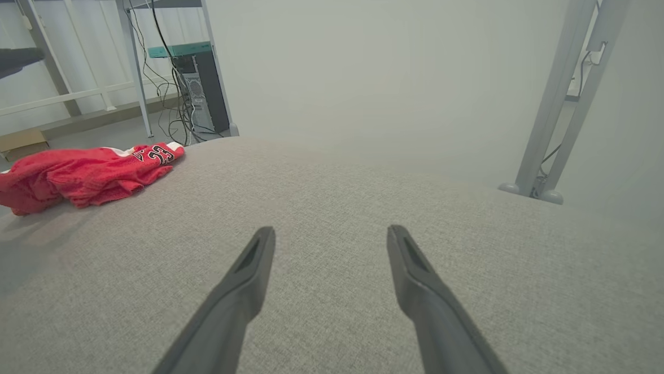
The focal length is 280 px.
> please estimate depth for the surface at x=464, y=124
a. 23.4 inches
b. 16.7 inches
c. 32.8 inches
a
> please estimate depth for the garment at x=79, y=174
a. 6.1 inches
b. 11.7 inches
b
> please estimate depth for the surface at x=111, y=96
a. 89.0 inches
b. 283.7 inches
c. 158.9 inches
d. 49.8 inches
a
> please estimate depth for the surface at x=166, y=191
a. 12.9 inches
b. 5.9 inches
a
